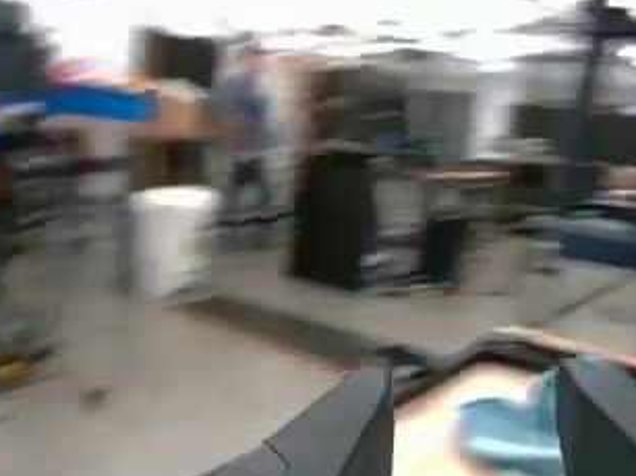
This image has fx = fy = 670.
Do you think point 158,408 or point 291,158 is closer to the camera?
(A) point 291,158
(B) point 158,408
B
How far from the camera would you say point 369,85 is?
(A) 10.07 m
(B) 2.47 m
(C) 4.99 m
C
Guess how far point 618,313 is from the lens.
(A) 26.63 m
(B) 7.60 m
(C) 14.23 m
(D) 4.06 m
D
What is the depth value of point 326,427?
(A) 0.04 m
(B) 0.08 m
B
what depth is point 371,13 at
(A) 4.80 m
(B) 2.46 m
A
At what distance from the camera does point 469,388 appear?
(A) 0.72 m
(B) 0.36 m
A
Let me check the distance from point 618,313 to point 469,388.
(A) 7.59 m
(B) 15.21 m
(C) 3.79 m
(D) 30.50 m
C
